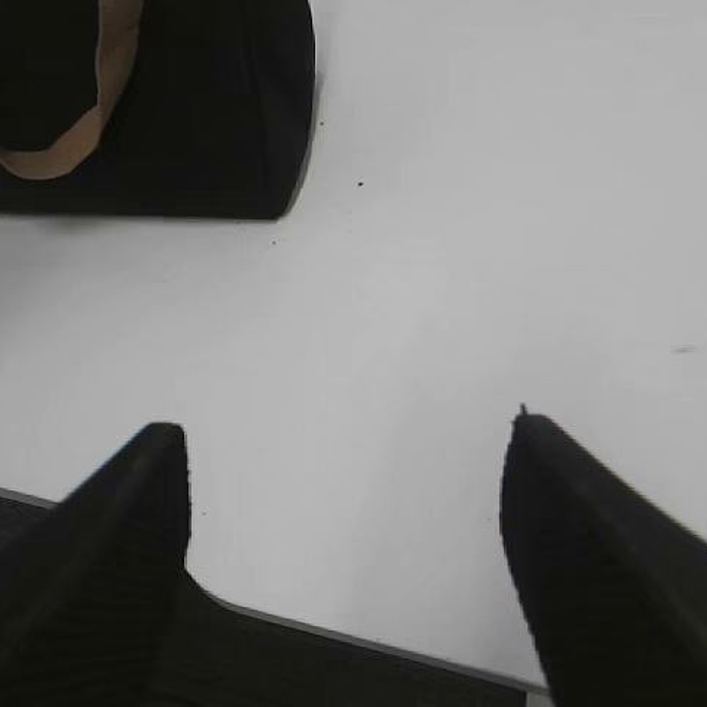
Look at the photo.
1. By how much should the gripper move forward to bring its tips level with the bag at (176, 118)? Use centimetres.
Roughly 31.4 centimetres ahead of the tips.
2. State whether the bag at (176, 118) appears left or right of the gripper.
I'm going with left.
